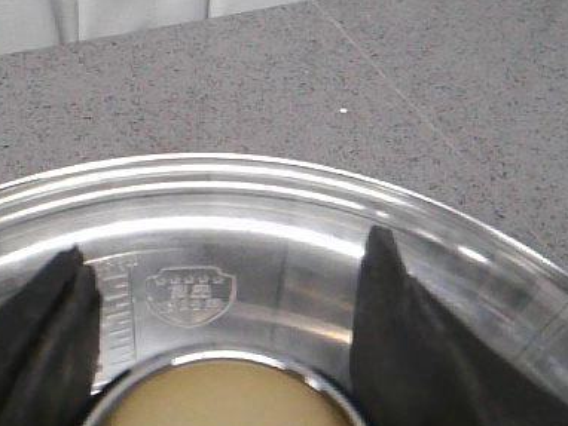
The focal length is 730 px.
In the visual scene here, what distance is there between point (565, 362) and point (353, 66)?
0.34m

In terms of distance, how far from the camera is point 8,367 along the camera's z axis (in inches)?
3.24

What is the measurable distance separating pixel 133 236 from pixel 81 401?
3.94 inches

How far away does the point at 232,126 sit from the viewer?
43.3cm

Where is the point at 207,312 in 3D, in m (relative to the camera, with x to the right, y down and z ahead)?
(-0.022, 0.029, 0.213)

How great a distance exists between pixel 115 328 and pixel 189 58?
30.1cm

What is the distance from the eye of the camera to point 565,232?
1.321 ft

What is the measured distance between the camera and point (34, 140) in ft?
1.33

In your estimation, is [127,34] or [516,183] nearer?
[516,183]

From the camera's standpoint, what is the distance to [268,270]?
0.21m

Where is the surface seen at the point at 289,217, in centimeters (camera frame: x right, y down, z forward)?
(0.1, 0.1, 20.6)

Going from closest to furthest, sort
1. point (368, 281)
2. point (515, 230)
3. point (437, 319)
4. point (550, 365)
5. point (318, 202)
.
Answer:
point (437, 319)
point (368, 281)
point (550, 365)
point (318, 202)
point (515, 230)

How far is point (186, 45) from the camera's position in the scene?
19.16 inches

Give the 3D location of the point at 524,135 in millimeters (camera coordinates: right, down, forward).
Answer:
(148, -48, 458)

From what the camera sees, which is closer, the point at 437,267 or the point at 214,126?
the point at 437,267

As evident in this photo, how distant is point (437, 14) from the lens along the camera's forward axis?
55.1 cm

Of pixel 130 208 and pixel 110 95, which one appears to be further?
pixel 110 95

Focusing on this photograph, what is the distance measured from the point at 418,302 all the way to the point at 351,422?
19 mm

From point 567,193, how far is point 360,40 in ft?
0.58

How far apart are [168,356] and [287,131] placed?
1.114 ft

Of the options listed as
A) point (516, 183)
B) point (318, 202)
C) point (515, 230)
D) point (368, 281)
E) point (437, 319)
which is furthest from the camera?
point (516, 183)

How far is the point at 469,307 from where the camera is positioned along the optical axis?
0.628ft

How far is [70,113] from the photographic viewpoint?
1.395ft
